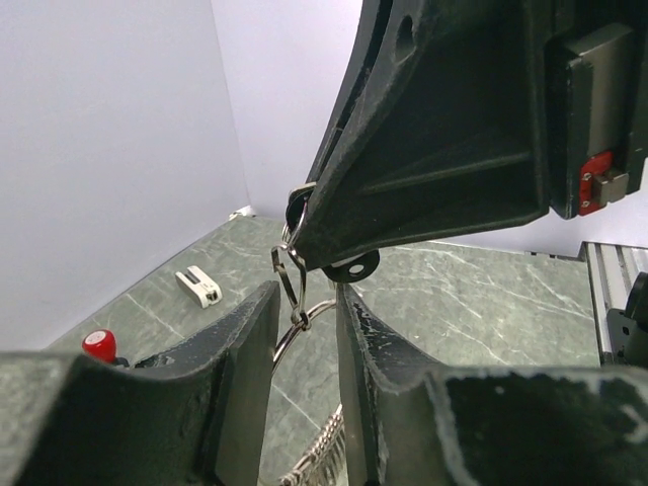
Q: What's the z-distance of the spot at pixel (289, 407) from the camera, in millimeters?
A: Depth: 450 mm.
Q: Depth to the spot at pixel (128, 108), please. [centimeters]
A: I'd say 65.9 cm.
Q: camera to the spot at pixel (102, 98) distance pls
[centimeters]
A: 61.8 cm from the camera.
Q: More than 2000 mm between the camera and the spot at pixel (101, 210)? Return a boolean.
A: false
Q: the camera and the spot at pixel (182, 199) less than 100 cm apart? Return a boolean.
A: true
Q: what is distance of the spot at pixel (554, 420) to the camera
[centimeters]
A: Approximately 3.1 cm.
